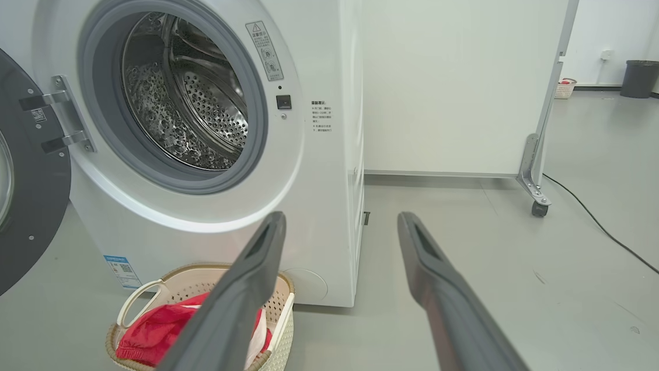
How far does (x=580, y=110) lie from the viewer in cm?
199.6

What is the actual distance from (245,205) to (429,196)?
0.743m

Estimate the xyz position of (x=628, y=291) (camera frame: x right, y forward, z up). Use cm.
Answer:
(68.6, 61.8, -24.2)

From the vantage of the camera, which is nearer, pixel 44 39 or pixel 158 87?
pixel 44 39

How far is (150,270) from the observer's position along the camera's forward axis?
625mm

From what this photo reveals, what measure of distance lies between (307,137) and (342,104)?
7.1 centimetres

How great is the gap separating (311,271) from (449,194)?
713mm

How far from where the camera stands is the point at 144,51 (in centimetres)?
63.2

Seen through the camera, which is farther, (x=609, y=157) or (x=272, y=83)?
(x=609, y=157)

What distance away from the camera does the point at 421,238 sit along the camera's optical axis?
0.091 m

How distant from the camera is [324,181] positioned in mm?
461

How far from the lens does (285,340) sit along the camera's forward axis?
452 millimetres

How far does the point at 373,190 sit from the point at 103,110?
861 millimetres

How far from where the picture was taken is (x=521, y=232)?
0.841 meters

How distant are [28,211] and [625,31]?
3.813 metres

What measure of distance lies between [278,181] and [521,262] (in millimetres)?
664

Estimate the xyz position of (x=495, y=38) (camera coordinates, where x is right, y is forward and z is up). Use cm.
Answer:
(48.0, 83.0, 42.5)

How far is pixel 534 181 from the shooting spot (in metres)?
1.032

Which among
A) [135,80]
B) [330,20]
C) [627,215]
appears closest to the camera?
[330,20]

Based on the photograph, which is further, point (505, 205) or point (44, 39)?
point (505, 205)

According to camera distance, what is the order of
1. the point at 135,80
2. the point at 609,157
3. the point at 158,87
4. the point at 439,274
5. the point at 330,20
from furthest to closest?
the point at 609,157 → the point at 158,87 → the point at 135,80 → the point at 330,20 → the point at 439,274

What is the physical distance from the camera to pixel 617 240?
775 millimetres

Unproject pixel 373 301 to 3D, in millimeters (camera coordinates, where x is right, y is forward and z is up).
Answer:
(98, 643, -263)
